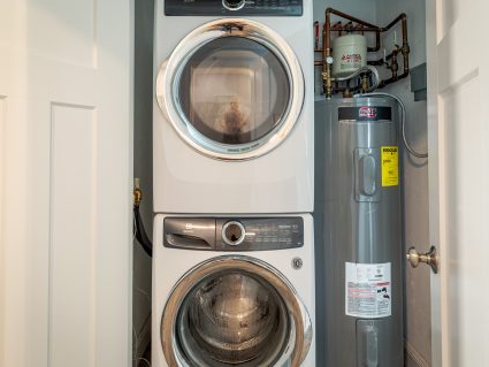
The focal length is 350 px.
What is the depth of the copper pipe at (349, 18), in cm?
184.6
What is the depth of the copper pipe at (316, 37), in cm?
197.2
